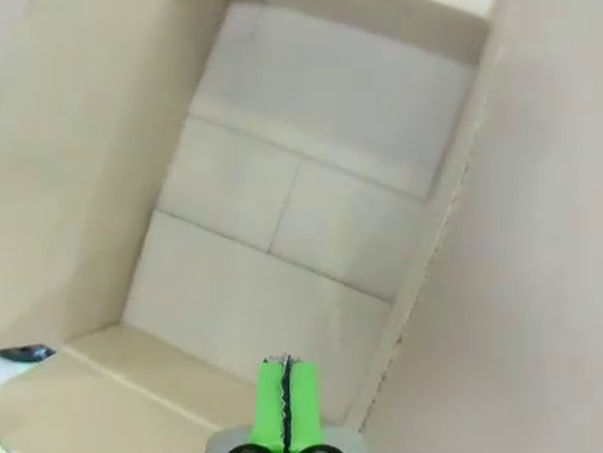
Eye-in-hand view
Prompt: Quick one: depth of the bare box floor located at (287, 219) (centimeters)? Just the number.
Response: 48.3

Prompt: depth of pixel (84, 305)
Measure in centimeters. Just the number.
Response: 45.1

Prompt: Depth estimate for pixel (570, 302), please. Measure in centimeters. Just the number.
Response: 42.4

Prompt: Depth estimate for pixel (120, 281), please. Measure in centimeters. Just the number.
Response: 49.6

Prompt: What's the distance between pixel (84, 305) and the bare box floor located at (287, 219) (centimeters)? Just the number.
Response: 19.7

Prompt: Depth reading at pixel (333, 32) (centimeters)? Just the number.
Response: 47.1

Prompt: What distance separates pixel (576, 117) from the camera (centimeters)? Just the number.
Response: 42.1

